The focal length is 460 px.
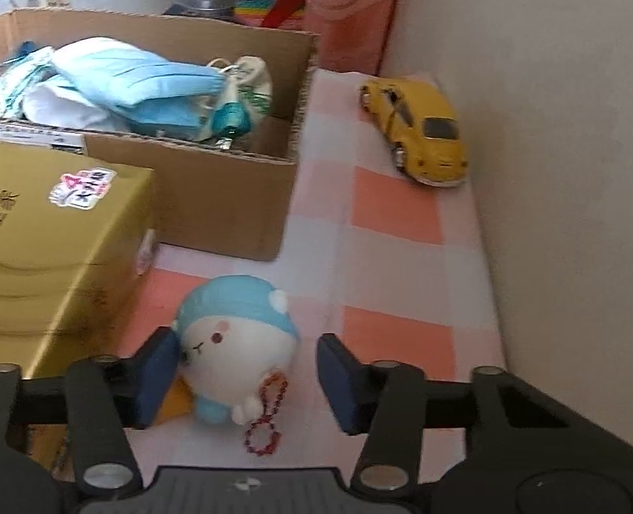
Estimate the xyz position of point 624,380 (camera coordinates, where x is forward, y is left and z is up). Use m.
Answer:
(0.133, -0.108, -0.043)

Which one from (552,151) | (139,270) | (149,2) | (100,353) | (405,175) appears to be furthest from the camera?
(149,2)

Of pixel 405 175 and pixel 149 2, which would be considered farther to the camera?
pixel 149 2

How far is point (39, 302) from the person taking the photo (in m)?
0.123

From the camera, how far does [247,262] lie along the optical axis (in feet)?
0.747

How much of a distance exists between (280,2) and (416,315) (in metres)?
0.992

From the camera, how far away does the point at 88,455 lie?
0.058m

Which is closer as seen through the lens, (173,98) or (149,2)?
(173,98)

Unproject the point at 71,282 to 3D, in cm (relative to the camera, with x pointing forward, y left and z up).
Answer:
(13.1, 7.5, -0.9)

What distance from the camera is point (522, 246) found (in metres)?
0.228

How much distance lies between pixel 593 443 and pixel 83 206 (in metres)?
0.164

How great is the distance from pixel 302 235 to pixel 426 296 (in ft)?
0.236

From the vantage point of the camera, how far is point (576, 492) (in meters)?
0.052

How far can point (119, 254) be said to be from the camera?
0.157 meters

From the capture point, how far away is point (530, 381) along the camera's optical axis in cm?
19.2

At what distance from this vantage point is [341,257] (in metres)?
0.242

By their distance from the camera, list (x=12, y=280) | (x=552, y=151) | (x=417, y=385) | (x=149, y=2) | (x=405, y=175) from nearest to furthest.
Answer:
(x=417, y=385), (x=12, y=280), (x=552, y=151), (x=405, y=175), (x=149, y=2)

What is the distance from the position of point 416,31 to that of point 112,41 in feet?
1.518

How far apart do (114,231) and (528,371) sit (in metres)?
0.185

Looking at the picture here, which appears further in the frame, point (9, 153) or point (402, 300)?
point (402, 300)

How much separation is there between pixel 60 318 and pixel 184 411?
0.066m

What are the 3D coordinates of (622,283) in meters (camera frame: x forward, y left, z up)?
(0.146, -0.114, -0.011)

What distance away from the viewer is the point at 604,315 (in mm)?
153
